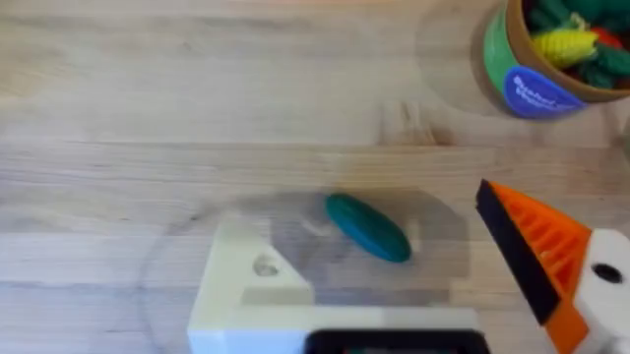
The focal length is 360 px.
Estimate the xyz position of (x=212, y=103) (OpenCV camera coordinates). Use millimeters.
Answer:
(-101, -78, 362)

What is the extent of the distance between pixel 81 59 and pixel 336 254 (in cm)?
33.0

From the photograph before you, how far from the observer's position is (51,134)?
1.184 feet

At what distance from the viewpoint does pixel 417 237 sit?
339mm

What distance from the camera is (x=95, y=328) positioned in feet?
1.092

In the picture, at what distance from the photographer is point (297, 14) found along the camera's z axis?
37.6 cm

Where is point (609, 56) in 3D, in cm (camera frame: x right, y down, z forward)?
(21.9, -9.1, 26.3)

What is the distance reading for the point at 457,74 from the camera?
0.361 m

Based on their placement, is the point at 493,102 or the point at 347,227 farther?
the point at 493,102

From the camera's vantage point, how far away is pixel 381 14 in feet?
1.226

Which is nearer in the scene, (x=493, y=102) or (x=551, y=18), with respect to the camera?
(x=551, y=18)

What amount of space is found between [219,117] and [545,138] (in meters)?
0.323

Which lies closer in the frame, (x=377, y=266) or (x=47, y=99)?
(x=377, y=266)

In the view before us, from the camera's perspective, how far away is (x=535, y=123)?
1.155 feet

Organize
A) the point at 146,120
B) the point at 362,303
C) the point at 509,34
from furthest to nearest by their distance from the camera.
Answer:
the point at 146,120, the point at 362,303, the point at 509,34

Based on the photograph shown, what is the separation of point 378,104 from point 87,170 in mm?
296

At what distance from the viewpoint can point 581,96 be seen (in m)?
0.267

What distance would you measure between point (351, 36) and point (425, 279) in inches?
9.93

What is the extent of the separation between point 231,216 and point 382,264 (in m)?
0.150

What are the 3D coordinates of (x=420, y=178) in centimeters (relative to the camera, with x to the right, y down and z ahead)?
(10.5, -0.2, 34.7)

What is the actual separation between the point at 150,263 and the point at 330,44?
0.280m

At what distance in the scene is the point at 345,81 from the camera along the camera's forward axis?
14.28 inches

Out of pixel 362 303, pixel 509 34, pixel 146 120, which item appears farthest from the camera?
pixel 146 120
